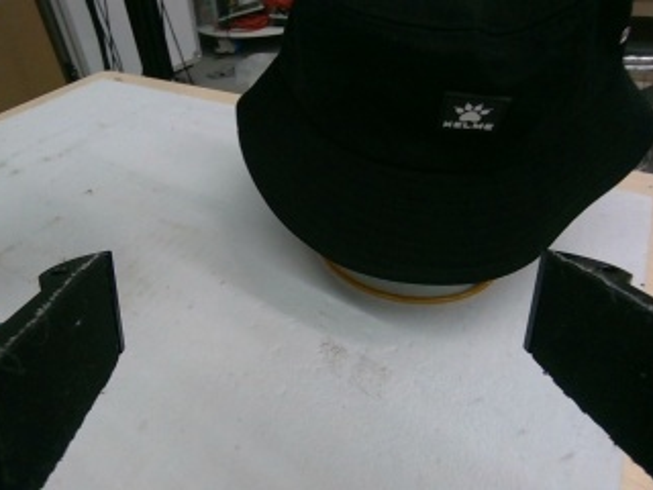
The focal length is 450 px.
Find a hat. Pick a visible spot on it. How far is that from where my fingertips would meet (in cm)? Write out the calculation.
Where the fingertips would meet: at (310, 270), depth ≈ 11.2 cm
Hat: at (445, 117), depth ≈ 23.6 cm
Forward = object depth - fingertip depth = 23.6 - 11.2 = 12.4 cm
Right of the fingertips ≈ 8.2 cm
Down from the fingertips ≈ -7.4 cm
Distance = √(forward² + right² + down²) = √(12.4² + 8.2² + (-7.4)²) = 16.6 cm
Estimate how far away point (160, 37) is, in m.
1.49
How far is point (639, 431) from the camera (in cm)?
6.8
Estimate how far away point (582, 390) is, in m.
0.08
